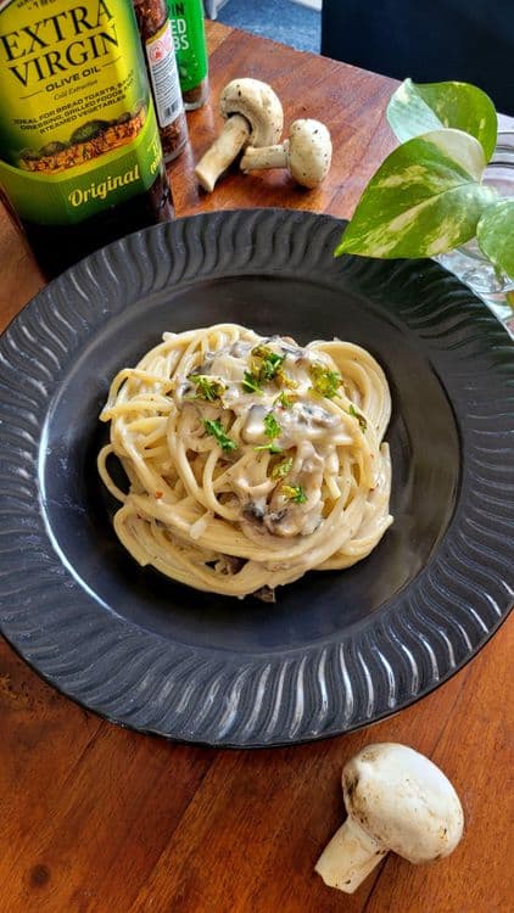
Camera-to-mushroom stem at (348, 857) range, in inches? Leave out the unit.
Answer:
18.5
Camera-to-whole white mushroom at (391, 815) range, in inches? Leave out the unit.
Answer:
17.9
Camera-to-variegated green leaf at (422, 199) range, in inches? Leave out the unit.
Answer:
21.0
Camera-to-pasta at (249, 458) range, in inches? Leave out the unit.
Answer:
20.9
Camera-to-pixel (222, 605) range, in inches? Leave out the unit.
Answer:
20.6
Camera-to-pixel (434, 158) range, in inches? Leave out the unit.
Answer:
20.9
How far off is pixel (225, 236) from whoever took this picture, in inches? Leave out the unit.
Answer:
23.4
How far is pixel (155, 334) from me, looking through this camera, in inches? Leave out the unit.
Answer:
23.4
